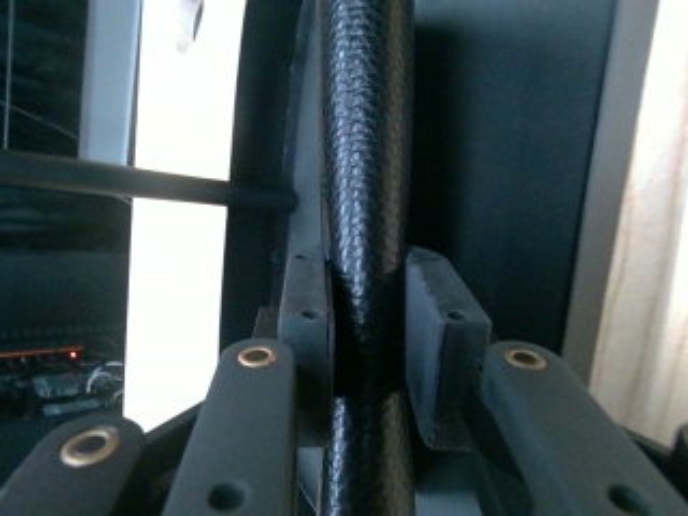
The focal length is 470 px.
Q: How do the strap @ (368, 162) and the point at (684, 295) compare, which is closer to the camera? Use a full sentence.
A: Of the point at (684, 295) and the strap @ (368, 162), the one nearer the lens is the strap @ (368, 162).
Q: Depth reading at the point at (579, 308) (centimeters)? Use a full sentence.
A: Along the camera's viewing axis, the point at (579, 308) is 13 cm out.
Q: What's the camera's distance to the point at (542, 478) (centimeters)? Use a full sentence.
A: The z-distance from the camera to the point at (542, 478) is 5 cm.
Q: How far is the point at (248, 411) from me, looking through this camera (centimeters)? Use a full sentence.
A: The camera depth at the point at (248, 411) is 6 cm.
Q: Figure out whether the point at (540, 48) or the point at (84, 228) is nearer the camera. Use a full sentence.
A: Between the point at (84, 228) and the point at (540, 48), the lens is nearest to the point at (540, 48).
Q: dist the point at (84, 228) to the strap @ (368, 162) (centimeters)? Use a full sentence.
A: The direct distance between the point at (84, 228) and the strap @ (368, 162) works out to 173 cm.
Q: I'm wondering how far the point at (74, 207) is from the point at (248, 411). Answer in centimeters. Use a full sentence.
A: The point at (248, 411) and the point at (74, 207) are 175 cm apart.
